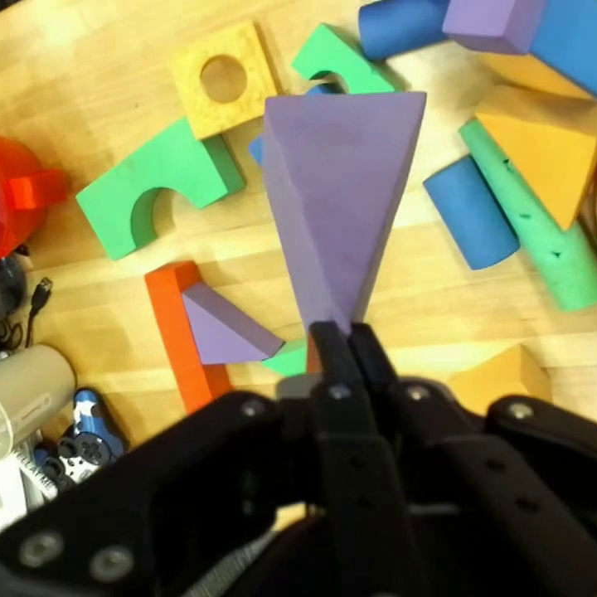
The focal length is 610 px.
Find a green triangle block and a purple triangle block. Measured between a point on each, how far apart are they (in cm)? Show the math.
Green triangle block: pixel (285, 361), depth ≈ 54.5 cm
Purple triangle block: pixel (233, 341), depth ≈ 56.2 cm
Gap in the image plane ≈ 5.0 cm
Depth gap = 56.2 - 54.5 = 1.7 cm
Total distance = √(gap in the image plane² + depth gap²) = √(5.0² + 1.7²) = 5.3 cm
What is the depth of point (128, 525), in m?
0.088
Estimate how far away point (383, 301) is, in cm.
52.5
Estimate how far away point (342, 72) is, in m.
0.449
